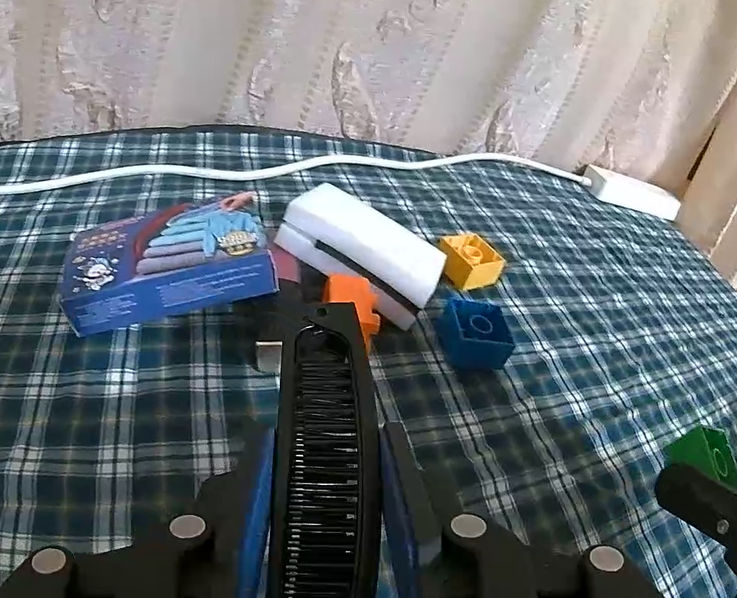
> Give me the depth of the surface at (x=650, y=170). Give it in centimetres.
55.2 centimetres
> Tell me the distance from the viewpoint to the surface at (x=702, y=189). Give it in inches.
20.4 inches
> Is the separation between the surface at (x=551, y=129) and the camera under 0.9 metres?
yes
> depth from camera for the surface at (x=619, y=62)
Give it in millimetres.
418 millimetres
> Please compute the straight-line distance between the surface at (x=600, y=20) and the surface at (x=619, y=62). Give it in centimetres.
6.5 centimetres
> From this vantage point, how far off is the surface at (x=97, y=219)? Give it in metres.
0.254 metres
